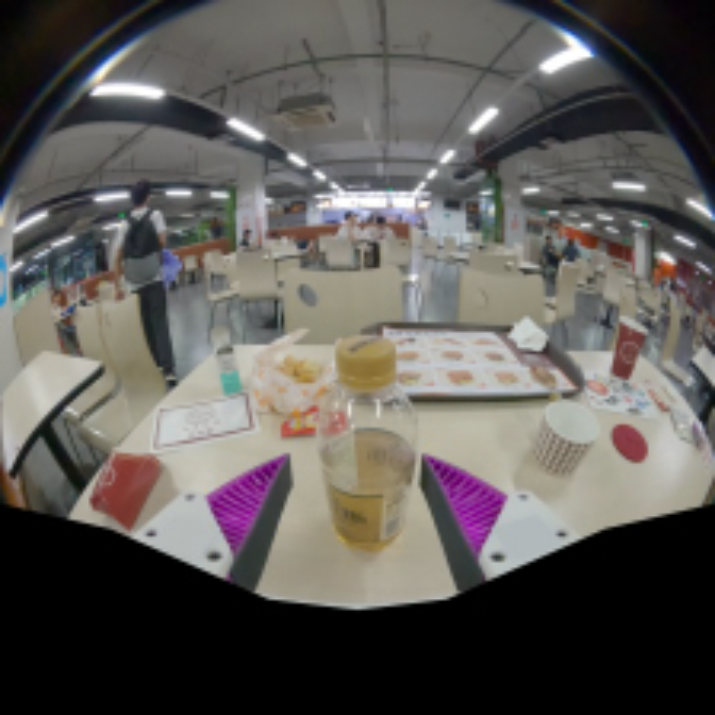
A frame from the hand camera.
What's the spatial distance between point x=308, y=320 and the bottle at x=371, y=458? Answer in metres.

Around 0.683 metres

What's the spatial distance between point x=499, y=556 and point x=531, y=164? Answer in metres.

Around 7.203 metres

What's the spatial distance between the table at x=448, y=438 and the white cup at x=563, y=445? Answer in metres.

Around 0.143 metres

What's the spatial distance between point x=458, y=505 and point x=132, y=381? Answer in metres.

Around 1.136 metres

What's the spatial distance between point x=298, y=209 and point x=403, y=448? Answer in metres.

Around 7.468 metres

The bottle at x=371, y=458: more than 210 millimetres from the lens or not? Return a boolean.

False

